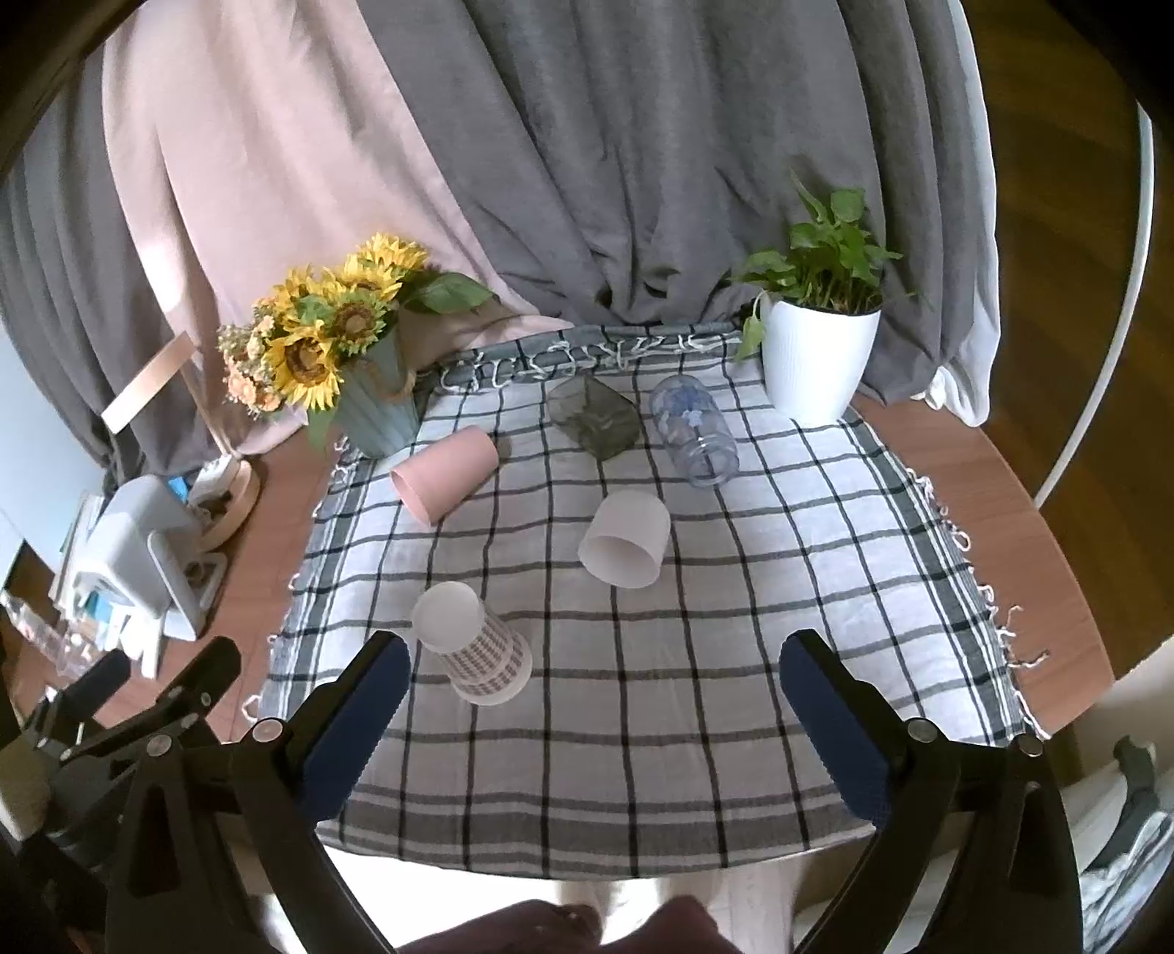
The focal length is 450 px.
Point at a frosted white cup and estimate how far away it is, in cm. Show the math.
Location: (621, 551)
Endpoints: (612, 585), (637, 492)
Size in pixels = sqrt((637 - 612)**2 + (585 - 492)**2) = 96 px
Real size ~ 8.3 cm
Distance = focal length * real size / size in pixels = 450 * 8.3 / 96 = 38.9 cm
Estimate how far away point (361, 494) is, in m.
0.525
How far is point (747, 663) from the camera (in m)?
0.324
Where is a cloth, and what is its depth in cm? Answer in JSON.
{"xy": [654, 746], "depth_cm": 29.4}
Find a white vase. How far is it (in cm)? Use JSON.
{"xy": [813, 352], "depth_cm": 41.5}
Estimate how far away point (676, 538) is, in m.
0.416
